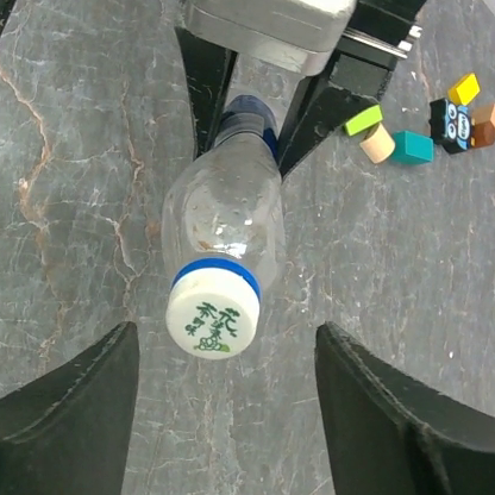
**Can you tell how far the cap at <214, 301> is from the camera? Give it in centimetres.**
Around 16.0 cm.

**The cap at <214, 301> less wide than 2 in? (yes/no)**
Yes

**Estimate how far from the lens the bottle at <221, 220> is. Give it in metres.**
I'd say 0.190 m.

